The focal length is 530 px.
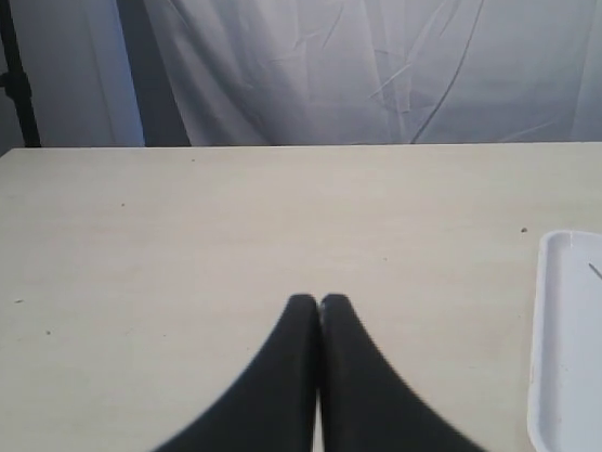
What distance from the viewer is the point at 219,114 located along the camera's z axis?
0.909 metres

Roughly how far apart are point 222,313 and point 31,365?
5.32 inches

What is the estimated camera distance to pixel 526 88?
0.748 metres

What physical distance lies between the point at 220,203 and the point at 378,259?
0.636ft

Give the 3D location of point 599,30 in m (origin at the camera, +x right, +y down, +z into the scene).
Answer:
(0.400, -0.262, 0.697)

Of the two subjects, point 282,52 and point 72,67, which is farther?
point 72,67

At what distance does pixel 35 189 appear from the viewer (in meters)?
0.625

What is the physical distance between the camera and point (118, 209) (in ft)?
1.886

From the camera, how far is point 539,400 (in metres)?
0.336

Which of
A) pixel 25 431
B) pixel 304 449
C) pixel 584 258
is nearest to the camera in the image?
pixel 304 449

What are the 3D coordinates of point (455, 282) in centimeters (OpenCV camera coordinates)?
(12.8, 4.6, 44.3)

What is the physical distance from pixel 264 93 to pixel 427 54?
259 mm

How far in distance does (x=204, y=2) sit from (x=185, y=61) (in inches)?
4.38

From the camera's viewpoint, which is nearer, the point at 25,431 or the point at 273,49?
the point at 25,431

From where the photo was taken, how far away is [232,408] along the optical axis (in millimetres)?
75

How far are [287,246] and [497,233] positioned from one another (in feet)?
0.652

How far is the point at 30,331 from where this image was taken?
1.378 ft

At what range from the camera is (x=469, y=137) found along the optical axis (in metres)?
0.798

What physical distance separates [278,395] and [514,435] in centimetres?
29.3

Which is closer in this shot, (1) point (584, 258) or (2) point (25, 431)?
(2) point (25, 431)

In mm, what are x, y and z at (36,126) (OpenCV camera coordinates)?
(-393, -149, 800)

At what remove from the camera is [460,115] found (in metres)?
0.782

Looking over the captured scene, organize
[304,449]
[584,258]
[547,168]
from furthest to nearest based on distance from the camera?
[547,168], [584,258], [304,449]
